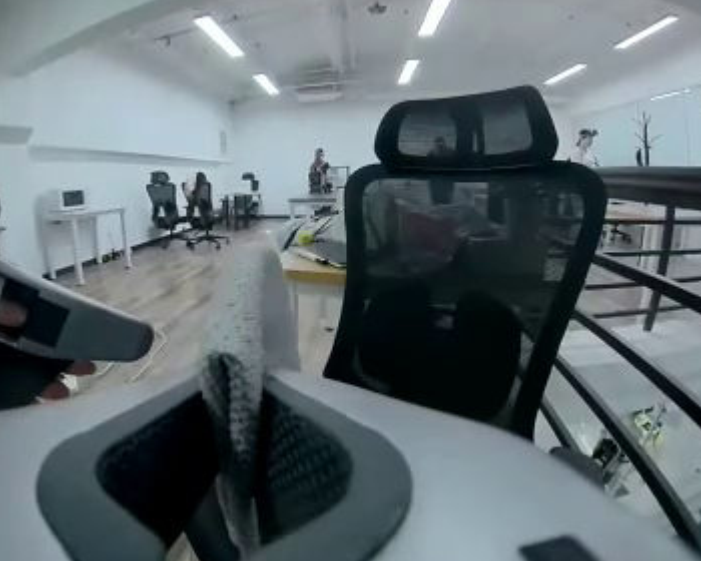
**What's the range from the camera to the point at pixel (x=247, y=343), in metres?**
I'd estimate 0.09 meters.

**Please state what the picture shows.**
The picture shows a wide-angle view of a bright indoor workspace, with a grey textured item held close to the camera.

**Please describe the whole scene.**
The scene is a bright room with white walls, a wood-look floor and ceiling strip lights. A grey textured item and parts of the gripper fill the foreground, with a black mesh seat behind them and a dark railing on the right. Desks, more seating and a couple of people are visible in the background.

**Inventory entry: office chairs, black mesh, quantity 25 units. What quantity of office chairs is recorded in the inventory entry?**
25 units

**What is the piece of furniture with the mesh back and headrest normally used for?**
It is normally used for sitting, typically while working at a desk.

